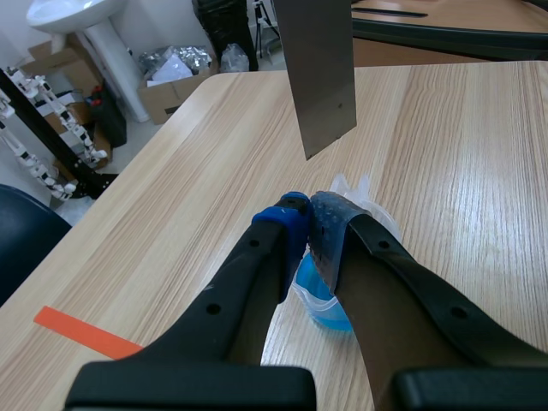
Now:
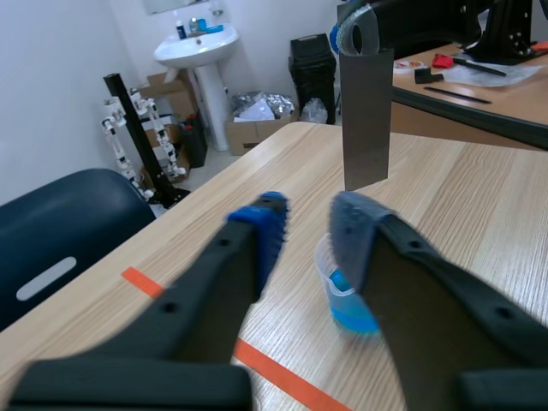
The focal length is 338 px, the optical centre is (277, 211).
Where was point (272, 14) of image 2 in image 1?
out of view
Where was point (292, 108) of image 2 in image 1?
[209, 59]
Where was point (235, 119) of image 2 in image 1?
[148, 83]
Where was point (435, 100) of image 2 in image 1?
[366, 22]
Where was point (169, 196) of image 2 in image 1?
[96, 185]
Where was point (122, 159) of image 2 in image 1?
[25, 155]
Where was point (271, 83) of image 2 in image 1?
[179, 34]
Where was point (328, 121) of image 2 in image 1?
[251, 67]
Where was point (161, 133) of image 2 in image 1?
[64, 115]
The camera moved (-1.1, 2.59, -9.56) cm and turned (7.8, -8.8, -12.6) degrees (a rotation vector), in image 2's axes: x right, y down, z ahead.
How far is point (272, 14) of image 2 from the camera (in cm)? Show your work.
Same point in image 1: out of view, so can't triangulate
Estimated depth ≈ 240.4 cm
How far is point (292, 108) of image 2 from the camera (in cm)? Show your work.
Same point in image 1: (209, 59)
Lens distortion: small
Without the rotation = (209, 59) rotated by (-7.8, 8.8, 12.6) degrees = (291, 108)
Shift in x = 291 - 292 = -1 px, too small to triangulate
Estimated depth ≈ 249.4 cm
